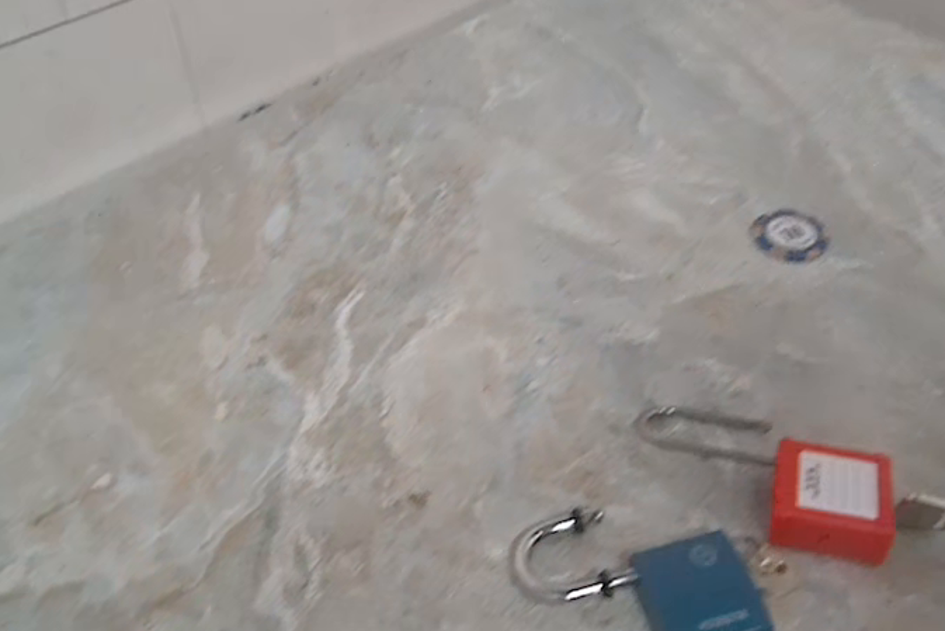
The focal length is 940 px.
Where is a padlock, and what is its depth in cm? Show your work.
Location: (843, 513)
Endpoints: (776, 544), (805, 441)
Apparent size = √((805 − 776)² + (544 − 441)²) = 107 px
Physical size ≈ 4.1 cm
Distance = focal length × physical size ÷ apparent size = 940 × 4.1 ÷ 107 = 36.0 cm
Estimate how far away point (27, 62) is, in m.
0.501
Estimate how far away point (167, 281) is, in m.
0.474
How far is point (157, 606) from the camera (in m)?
0.352
